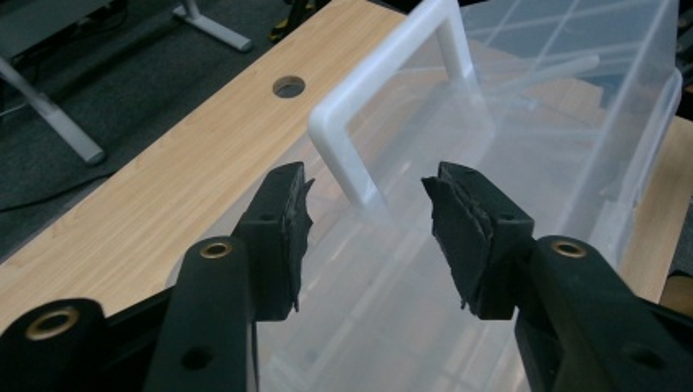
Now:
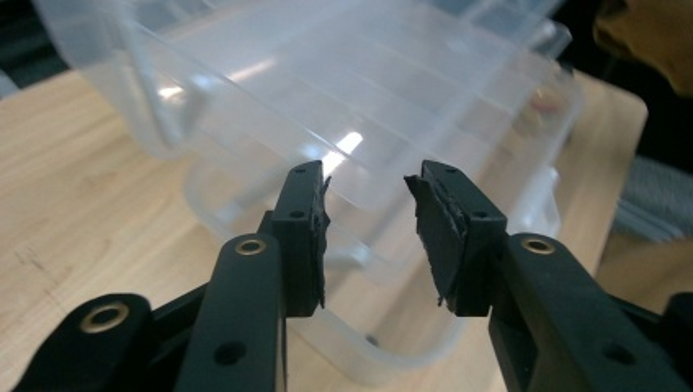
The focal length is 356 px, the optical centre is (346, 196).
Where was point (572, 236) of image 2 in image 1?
hidden
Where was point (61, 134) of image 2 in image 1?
[126, 241]
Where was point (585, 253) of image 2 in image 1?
hidden
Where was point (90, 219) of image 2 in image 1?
hidden
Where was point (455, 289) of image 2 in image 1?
on the gripper
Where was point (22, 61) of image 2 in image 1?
[70, 90]
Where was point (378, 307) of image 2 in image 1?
out of view
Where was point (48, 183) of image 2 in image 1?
[124, 295]
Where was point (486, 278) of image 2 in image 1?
on the gripper
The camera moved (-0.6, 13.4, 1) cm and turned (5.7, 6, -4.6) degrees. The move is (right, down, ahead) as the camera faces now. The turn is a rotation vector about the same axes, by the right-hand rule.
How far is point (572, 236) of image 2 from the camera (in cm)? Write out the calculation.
Same point in image 1: hidden, so can't triangulate
Depth by eye ≈ 34.7 cm
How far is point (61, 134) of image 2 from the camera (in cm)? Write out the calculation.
Same point in image 1: (126, 241)
Lens distortion: small
Without the rotation = (126, 241) rotated by (-5.7, -6, 4.6) degrees = (62, 261)
Shift in y = 261 - 134 = 127 px
Pixels from centre = 261 - 196 = 65 px
Depth = (focal length × move down - pixels from centre × move ahead) / shift = (356 × 13.4 - 65 × 1) / 127 = (4770.4 - 65) / 127 = 4705.4 / 127 = 37.1 cm
